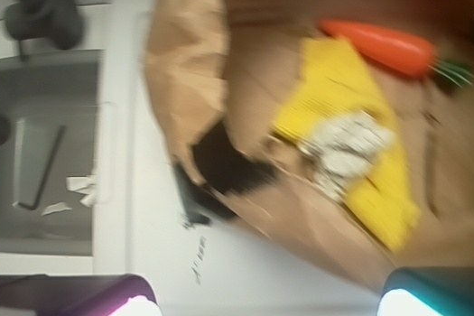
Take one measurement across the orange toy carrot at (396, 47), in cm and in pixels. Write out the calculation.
True size ≈ 2.9 cm
Opposite edges: (388, 66), (403, 33)
Size in pixels = sqrt((403 - 388)^2 + (66 - 33)^2) = 36 px
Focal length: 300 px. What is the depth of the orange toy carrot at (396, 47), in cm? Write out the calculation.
Depth = focal length * true size / size in pixels = 300 * 2.9 / 36 = 24.2 cm
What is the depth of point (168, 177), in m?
0.239
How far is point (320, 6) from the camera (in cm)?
23.8
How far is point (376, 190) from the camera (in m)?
0.222
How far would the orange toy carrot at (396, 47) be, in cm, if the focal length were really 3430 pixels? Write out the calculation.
Depth = focal length * true size / size in pixels = 3430 * 2.9 / 36 = 276.3 cm
